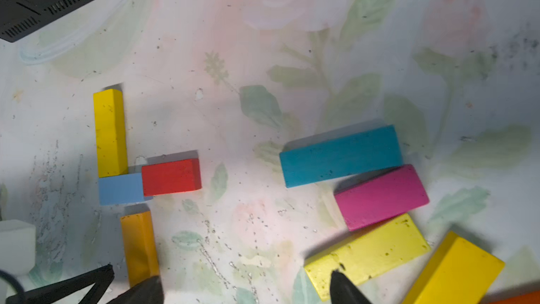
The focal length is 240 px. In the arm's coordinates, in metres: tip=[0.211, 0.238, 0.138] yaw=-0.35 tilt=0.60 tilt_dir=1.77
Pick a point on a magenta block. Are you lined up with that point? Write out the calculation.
Magenta block: pixel (380, 201)
Going straight down, the gripper lands at: (287, 211)
Error right in the image: about 0.072 m
Error up in the image: about 0.016 m
Image right, in the arm's axes = (cos(yaw), sin(yaw)) = (cos(-0.35), sin(-0.35)) = (0.939, -0.343)
Image up, in the arm's axes = (-sin(yaw), cos(yaw)) = (0.343, 0.939)
Move = error right * image right + error up * image up = 0.072 * (0.939, -0.343) + 0.016 * (0.343, 0.939) = (0.073, -0.010) m
Goal = tip + move = (0.211, 0.238) + (0.073, -0.010) = (0.284, 0.228) m
Distance to move = sqrt(0.073^2 + (-0.010)^2) = 0.074 m
Lined up (within 0.02 m)? 0.074 >= 0.02, so no
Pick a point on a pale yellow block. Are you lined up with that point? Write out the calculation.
Pale yellow block: pixel (367, 254)
Going straight down, the gripper lands at: (287, 211)
Error right in the image: about 0.063 m
Error up in the image: about -0.023 m
Image right, in the arm's axes = (cos(yaw), sin(yaw)) = (cos(-0.35), sin(-0.35)) = (0.939, -0.343)
Image up, in the arm's axes = (-sin(yaw), cos(yaw)) = (0.343, 0.939)
Move = error right * image right + error up * image up = 0.063 * (0.939, -0.343) + (-0.023) * (0.343, 0.939) = (0.051, -0.043) m
Goal = tip + move = (0.211, 0.238) + (0.051, -0.043) = (0.262, 0.195) m
Distance to move = sqrt(0.051^2 + (-0.043)^2) = 0.067 m
Lined up (within 0.02 m)? 0.067 >= 0.02, so no
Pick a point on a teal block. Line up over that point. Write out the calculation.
Teal block: pixel (340, 155)
Going straight down, the gripper lands at: (287, 211)
Error right in the image: about 0.043 m
Error up in the image: about 0.048 m
Image right, in the arm's axes = (cos(yaw), sin(yaw)) = (cos(-0.35), sin(-0.35)) = (0.939, -0.343)
Image up, in the arm's axes = (-sin(yaw), cos(yaw)) = (0.343, 0.939)
Move = error right * image right + error up * image up = 0.043 * (0.939, -0.343) + 0.048 * (0.343, 0.939) = (0.057, 0.030) m
Goal = tip + move = (0.211, 0.238) + (0.057, 0.030) = (0.268, 0.268) m
Distance to move = sqrt(0.057^2 + 0.030^2) = 0.064 m
Already lined up (within 0.02 m)? 0.064 >= 0.02, so no
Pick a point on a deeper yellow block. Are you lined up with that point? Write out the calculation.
Deeper yellow block: pixel (446, 287)
Going straight down, the gripper lands at: (287, 211)
Error right in the image: about 0.113 m
Error up in the image: about -0.038 m
Image right, in the arm's axes = (cos(yaw), sin(yaw)) = (cos(-0.35), sin(-0.35)) = (0.939, -0.343)
Image up, in the arm's axes = (-sin(yaw), cos(yaw)) = (0.343, 0.939)
Move = error right * image right + error up * image up = 0.113 * (0.939, -0.343) + (-0.038) * (0.343, 0.939) = (0.093, -0.074) m
Goal = tip + move = (0.211, 0.238) + (0.093, -0.074) = (0.304, 0.164) m
Distance to move = sqrt(0.093^2 + (-0.074)^2) = 0.119 m
Lined up (within 0.02 m)? 0.119 >= 0.02, so no
